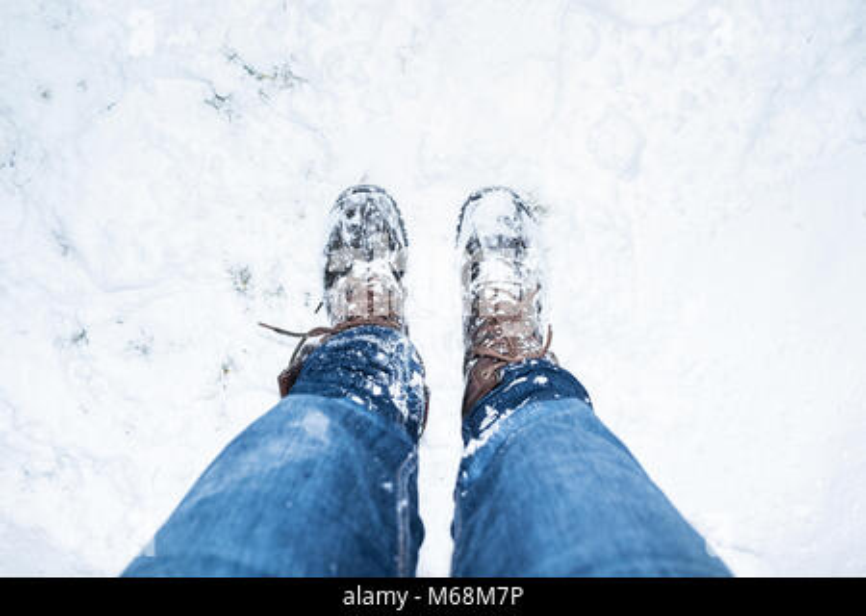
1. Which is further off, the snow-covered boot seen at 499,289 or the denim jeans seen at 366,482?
snow-covered boot
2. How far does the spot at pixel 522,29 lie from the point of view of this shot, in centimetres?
77.5
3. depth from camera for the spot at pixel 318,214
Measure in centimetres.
81.5
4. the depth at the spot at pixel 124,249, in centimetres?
78.3
